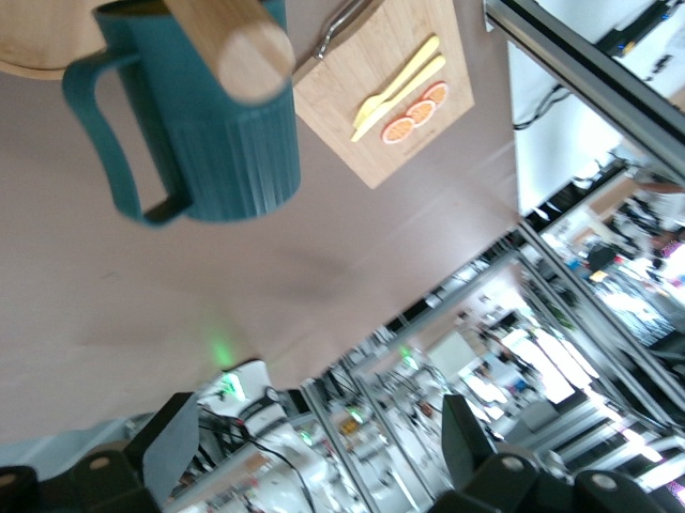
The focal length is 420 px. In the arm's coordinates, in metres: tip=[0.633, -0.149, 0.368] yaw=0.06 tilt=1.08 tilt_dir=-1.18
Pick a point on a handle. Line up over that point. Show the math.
Handle: at (81, 75)
Spot straight below the gripper: (205, 219)
Gap right in the picture ≈ -0.014 m
Gap up in the picture ≈ 0.070 m
Picture right, in the arm's axes = (cos(yaw), sin(yaw)) = (cos(0.06), sin(0.06)) = (0.998, 0.060)
Picture up, in the arm's axes = (-sin(yaw), cos(yaw)) = (-0.060, 0.998)
Move = gap right · picture right + gap up · picture up = -0.014 · (0.998, 0.060) + 0.070 · (-0.060, 0.998) = (-0.018, 0.069) m
Goal = tip + move = (0.633, -0.149) + (-0.018, 0.069) = (0.615, -0.080) m
Length of the move = √((-0.018)² + 0.069²) = 0.071 m
Lined up before the move (within 0.02 m)? 0.071 ≥ 0.02, so no
